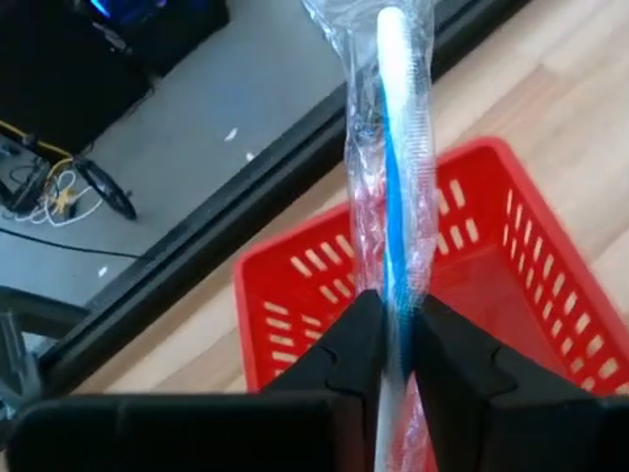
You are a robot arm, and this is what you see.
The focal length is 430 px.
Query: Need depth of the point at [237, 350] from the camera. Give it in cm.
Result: 22.3 centimeters
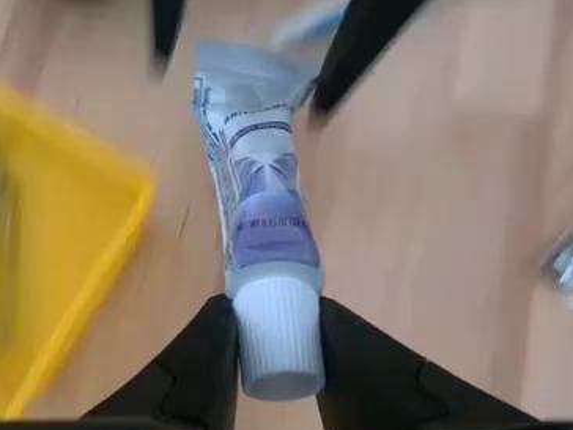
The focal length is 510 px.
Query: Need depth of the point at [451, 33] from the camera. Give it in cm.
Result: 26.6 centimeters
